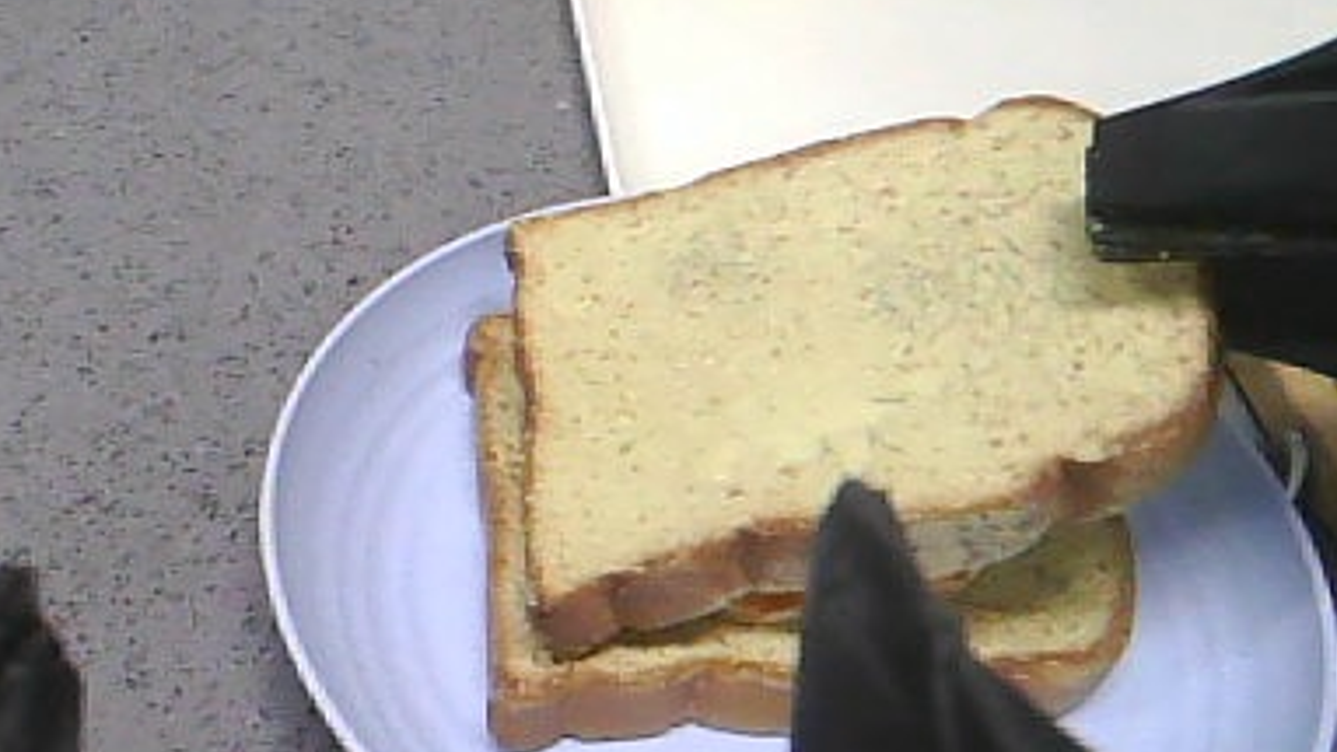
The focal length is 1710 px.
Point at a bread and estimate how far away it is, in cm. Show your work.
Location: (883, 306)
Edge pixels: (525, 440), (1203, 297)
Size in the image = √((1203 − 525)² + (440 − 297)²) = 693 px
Actual size ≈ 13.6 cm
Depth = focal length × actual size / size in the image = 1710 × 13.6 / 693 = 33.6 cm
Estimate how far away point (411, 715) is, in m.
0.35
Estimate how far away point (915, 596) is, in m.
0.11
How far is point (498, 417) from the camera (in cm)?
39.5
